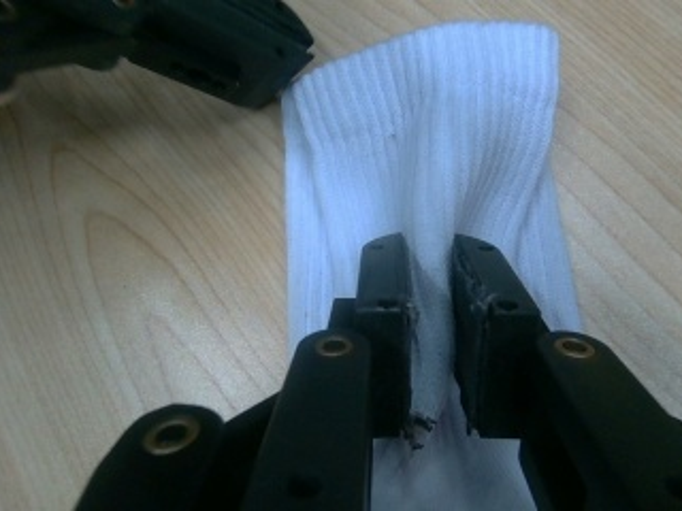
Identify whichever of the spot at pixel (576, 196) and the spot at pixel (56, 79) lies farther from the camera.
the spot at pixel (56, 79)
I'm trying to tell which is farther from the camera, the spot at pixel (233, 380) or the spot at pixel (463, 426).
the spot at pixel (233, 380)
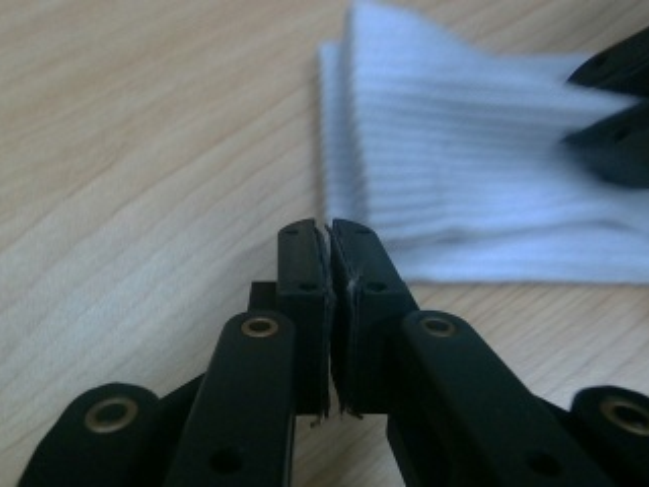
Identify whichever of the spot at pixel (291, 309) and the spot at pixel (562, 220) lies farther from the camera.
the spot at pixel (562, 220)
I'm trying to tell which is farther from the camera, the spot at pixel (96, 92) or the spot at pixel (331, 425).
the spot at pixel (96, 92)
